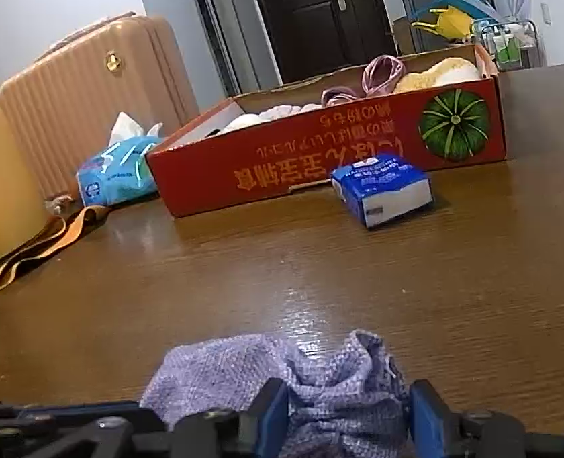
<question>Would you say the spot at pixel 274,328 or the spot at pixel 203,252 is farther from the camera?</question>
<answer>spot at pixel 203,252</answer>
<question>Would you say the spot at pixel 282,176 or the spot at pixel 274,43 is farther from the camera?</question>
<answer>spot at pixel 274,43</answer>
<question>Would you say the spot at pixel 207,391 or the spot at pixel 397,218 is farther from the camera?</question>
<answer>spot at pixel 397,218</answer>
